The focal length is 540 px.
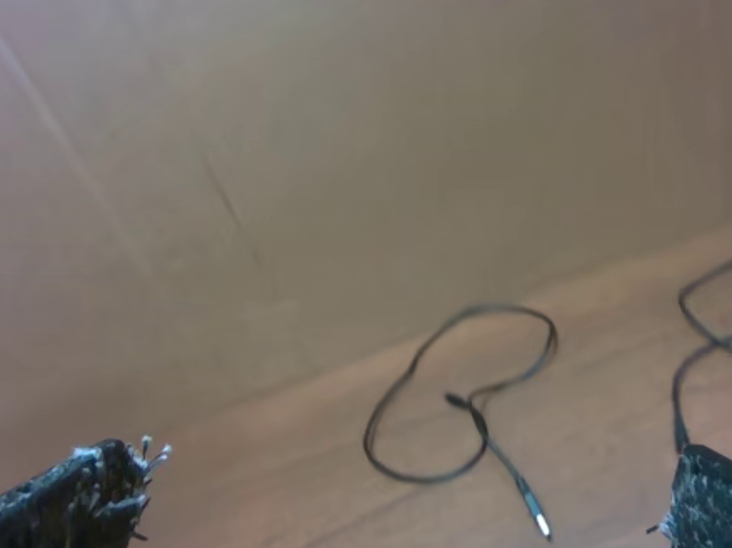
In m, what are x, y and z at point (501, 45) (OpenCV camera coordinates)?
(0.154, -0.260, 0.601)

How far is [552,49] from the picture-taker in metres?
0.60

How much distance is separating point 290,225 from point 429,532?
0.39 meters

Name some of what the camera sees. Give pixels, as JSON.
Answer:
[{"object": "looped cable", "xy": [459, 402]}]

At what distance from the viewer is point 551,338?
2.047 feet

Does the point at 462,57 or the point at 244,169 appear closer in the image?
the point at 462,57

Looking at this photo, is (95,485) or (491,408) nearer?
(95,485)

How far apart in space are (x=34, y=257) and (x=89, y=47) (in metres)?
0.27

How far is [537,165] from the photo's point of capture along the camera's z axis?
2.162 ft

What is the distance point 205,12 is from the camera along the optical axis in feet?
1.94

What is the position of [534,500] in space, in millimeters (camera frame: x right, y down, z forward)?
(143, 192, 447)

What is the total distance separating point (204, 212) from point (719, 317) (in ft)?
1.97

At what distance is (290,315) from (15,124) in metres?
0.38

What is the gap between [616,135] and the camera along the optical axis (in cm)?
64.3

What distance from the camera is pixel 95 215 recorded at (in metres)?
0.68

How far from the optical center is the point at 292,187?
0.67 meters

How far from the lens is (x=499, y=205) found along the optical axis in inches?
26.74

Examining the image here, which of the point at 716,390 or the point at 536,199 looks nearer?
the point at 716,390
